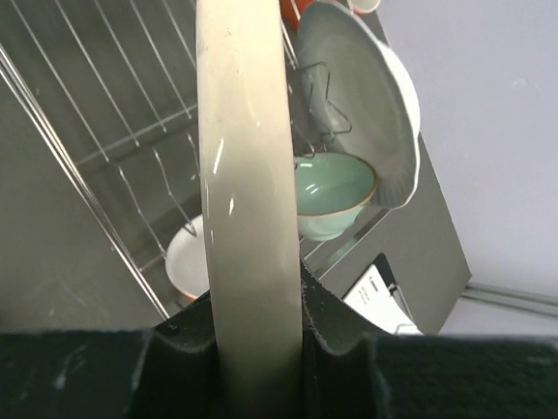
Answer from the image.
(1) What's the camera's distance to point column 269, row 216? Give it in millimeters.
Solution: 66 millimeters
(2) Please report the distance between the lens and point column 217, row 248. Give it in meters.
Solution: 0.067 meters
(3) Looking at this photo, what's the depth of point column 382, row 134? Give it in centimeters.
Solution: 36.0 centimeters
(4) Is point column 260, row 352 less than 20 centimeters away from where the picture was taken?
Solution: yep
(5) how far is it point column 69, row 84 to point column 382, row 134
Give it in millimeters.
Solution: 287 millimeters
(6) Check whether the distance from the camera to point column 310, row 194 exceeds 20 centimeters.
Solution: yep
